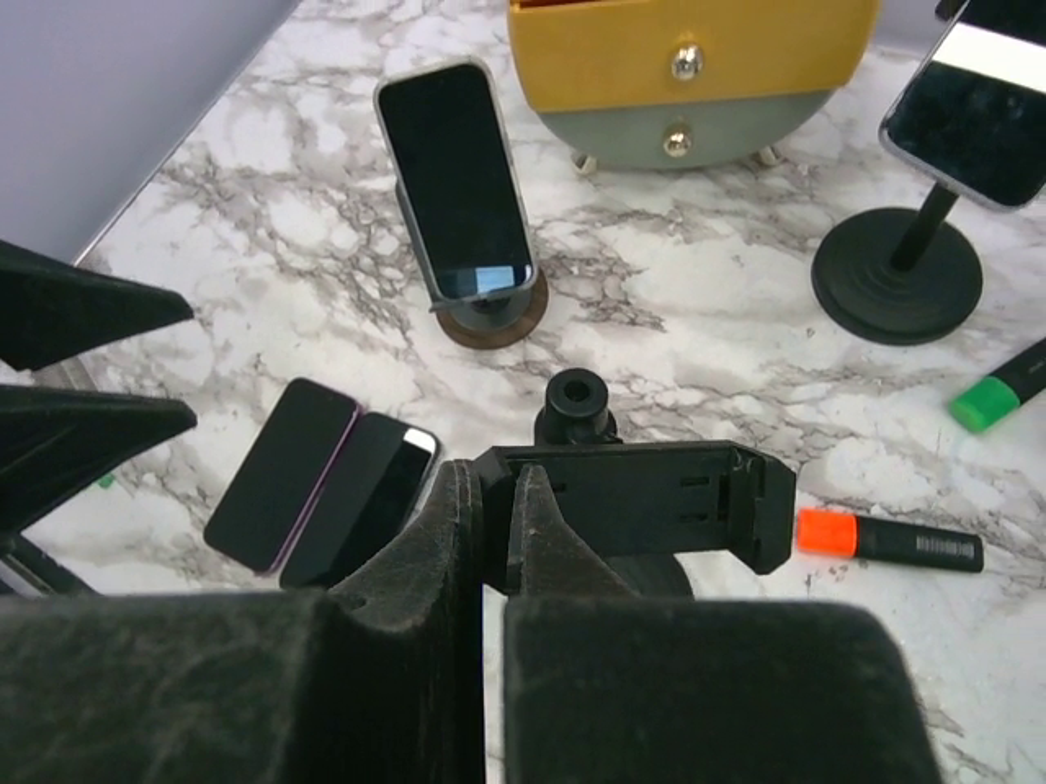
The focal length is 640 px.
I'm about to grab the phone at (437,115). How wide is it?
The phone at (437,115) has a width of 75 millimetres.
